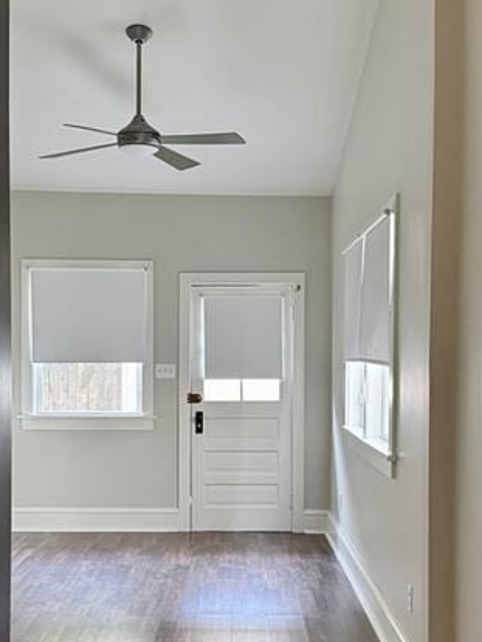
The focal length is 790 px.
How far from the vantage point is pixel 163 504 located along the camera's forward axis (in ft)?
20.7

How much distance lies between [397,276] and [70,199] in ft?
12.0

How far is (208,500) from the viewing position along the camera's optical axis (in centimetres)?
634

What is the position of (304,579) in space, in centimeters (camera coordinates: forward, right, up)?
(495, 40, -163)

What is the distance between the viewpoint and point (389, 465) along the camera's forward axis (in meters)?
3.57

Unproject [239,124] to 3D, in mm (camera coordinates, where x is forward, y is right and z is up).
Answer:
(5473, -13, 1330)

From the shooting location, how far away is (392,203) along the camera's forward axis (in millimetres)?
3599

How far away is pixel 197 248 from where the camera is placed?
253 inches

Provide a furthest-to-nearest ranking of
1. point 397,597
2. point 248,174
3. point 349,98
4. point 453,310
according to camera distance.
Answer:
point 248,174, point 349,98, point 397,597, point 453,310

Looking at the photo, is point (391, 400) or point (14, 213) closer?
point (391, 400)

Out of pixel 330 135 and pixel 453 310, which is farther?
pixel 330 135

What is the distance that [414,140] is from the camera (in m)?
3.19

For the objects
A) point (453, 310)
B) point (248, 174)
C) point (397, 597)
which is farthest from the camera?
point (248, 174)

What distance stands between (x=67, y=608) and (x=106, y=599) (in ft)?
0.83

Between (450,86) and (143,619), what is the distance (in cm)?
300

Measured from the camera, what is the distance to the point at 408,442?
3.20m

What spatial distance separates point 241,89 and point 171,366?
233 centimetres

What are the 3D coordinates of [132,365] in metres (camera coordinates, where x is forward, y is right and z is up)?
(6.43, -0.89, -0.36)

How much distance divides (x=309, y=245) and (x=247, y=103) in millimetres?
1552

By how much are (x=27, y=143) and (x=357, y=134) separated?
2351 millimetres

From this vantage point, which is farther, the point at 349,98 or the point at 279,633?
the point at 349,98

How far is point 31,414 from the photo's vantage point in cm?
634

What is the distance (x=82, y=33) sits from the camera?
4441mm
